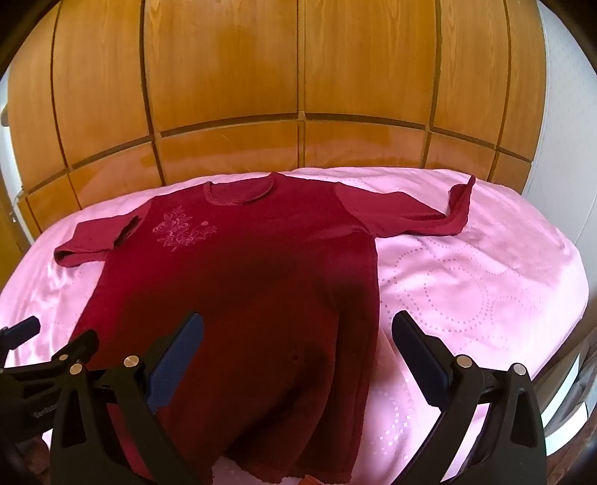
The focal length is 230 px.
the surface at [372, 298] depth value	9.5 in
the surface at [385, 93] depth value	17.8 in
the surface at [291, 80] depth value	16.5 in
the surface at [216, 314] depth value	9.4 in
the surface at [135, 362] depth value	2.4 in
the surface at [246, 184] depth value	17.6 in
